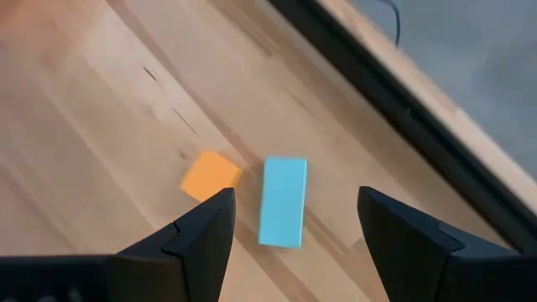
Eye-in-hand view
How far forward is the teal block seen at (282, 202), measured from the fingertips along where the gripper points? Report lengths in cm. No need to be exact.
7 cm
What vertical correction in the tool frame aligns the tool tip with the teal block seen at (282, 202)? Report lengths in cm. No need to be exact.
4 cm down
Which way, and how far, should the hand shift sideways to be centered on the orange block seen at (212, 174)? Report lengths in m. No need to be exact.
0.05 m left
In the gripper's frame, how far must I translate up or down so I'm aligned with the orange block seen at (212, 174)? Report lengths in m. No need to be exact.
0.02 m down
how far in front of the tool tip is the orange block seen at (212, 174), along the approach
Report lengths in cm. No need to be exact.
7 cm
